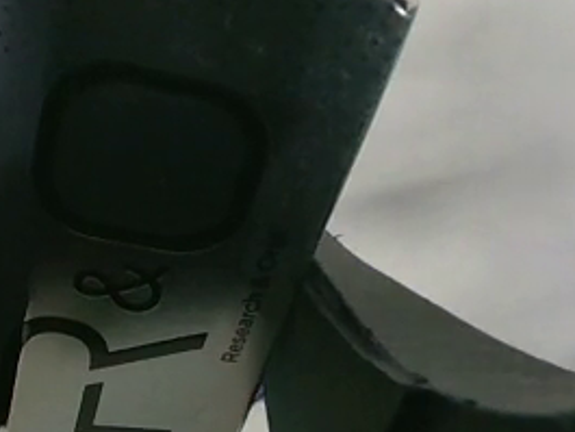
what depth is the spot at pixel x=11, y=233 at
(1) 4.1 inches
(2) 6.4 inches
Answer: (1)
Between the spot at pixel x=476, y=183 and the spot at pixel x=146, y=326, how far is it?
(1) 10.4 inches
(2) 14.9 inches
Answer: (2)
Tell me how far into the scene the spot at pixel x=476, y=183 sits, measured from the camera.
(1) 18.6 inches
(2) 27.0 inches
Answer: (1)
